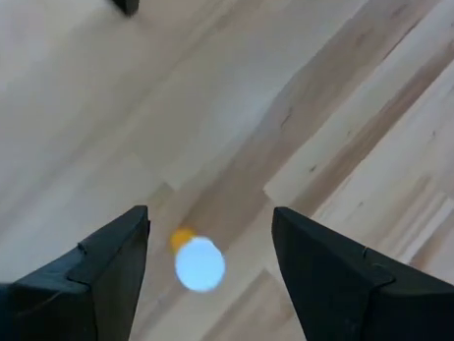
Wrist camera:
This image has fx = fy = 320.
**Question:** Quick check: the white cap wider than 2 inches? (Y/N)
**Answer:** N

